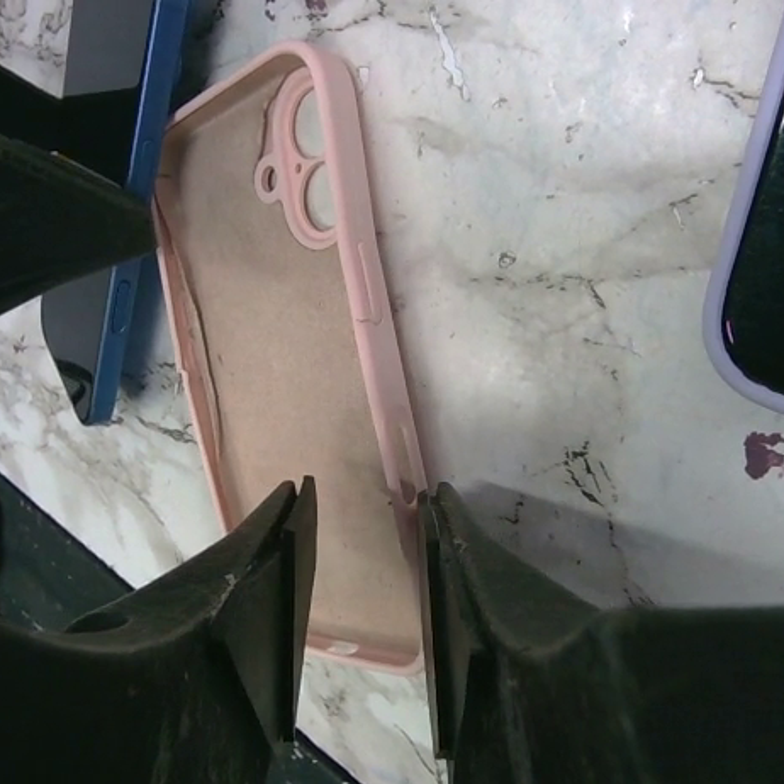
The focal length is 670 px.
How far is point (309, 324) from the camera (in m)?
0.171
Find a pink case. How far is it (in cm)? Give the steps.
Position in the image: (277, 297)
Endpoints: (238, 74), (345, 660)
Apparent size = √((345 - 238)² + (660 - 74)²) = 596 px
Actual size ≈ 15.3 cm
Depth = focal length · actual size / apparent size = 670 · 15.3 / 596 = 17.2 cm
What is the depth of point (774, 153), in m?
0.094
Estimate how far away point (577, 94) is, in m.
0.121
